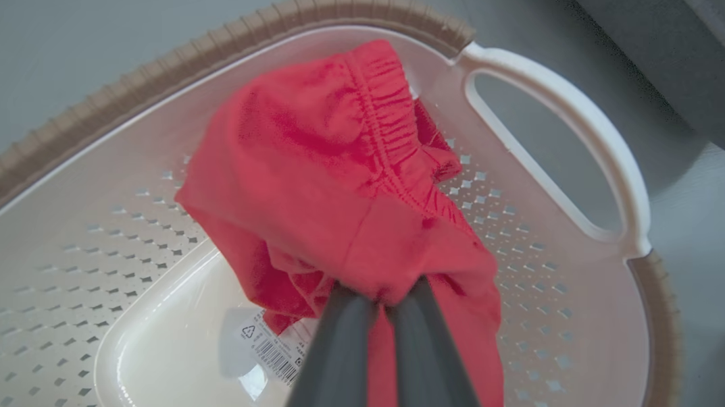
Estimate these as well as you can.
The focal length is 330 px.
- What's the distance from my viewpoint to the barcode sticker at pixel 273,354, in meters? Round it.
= 0.25
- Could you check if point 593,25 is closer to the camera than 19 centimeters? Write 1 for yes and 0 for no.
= 0
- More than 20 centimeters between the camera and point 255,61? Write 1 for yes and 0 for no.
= 0
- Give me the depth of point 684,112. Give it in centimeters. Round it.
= 26
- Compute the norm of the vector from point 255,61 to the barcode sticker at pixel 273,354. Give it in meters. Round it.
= 0.20
